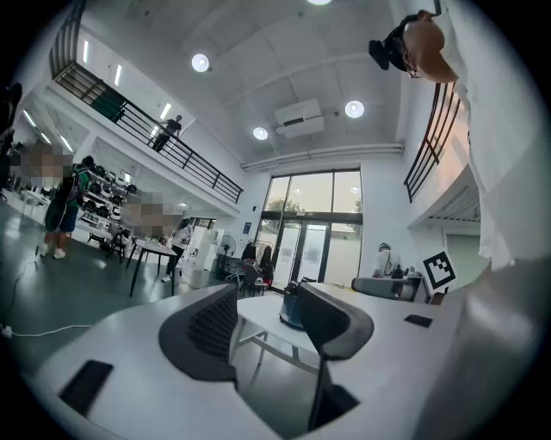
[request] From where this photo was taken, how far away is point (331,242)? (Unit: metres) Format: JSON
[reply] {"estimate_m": 3.63}
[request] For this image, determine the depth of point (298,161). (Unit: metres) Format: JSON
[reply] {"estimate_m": 4.87}
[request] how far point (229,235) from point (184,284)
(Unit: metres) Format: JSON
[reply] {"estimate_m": 3.04}
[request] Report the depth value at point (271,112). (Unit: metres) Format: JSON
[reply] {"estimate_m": 4.03}
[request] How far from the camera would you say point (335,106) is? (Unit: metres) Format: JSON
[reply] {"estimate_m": 3.16}
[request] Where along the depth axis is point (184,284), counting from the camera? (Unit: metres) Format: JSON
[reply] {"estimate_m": 2.43}
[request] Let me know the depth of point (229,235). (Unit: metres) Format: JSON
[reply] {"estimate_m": 5.35}
